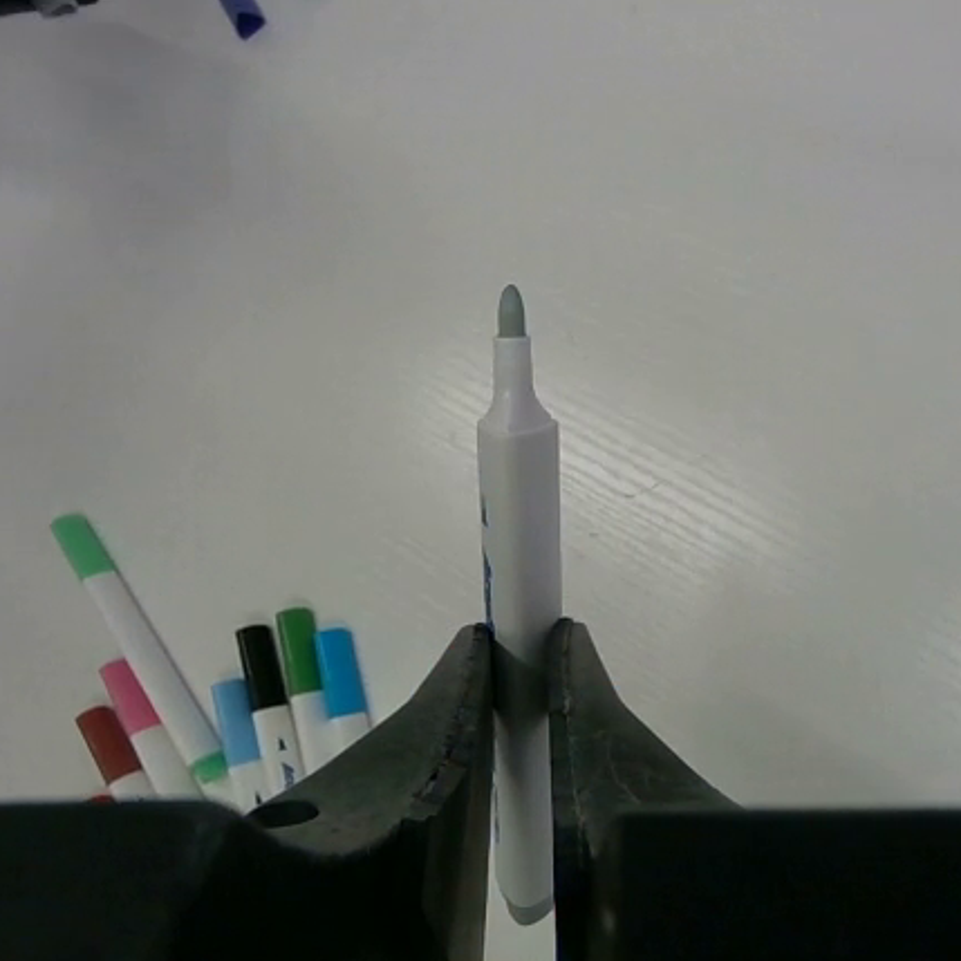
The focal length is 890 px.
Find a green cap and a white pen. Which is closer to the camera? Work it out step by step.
Green cap: pixel (296, 623), depth: about 30.9 cm
White pen: pixel (520, 552), depth: about 13.7 cm
Depths: 13.7 < 30.9
Answer: white pen
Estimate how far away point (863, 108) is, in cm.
27.7
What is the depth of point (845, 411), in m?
0.27
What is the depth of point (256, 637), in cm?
31.2
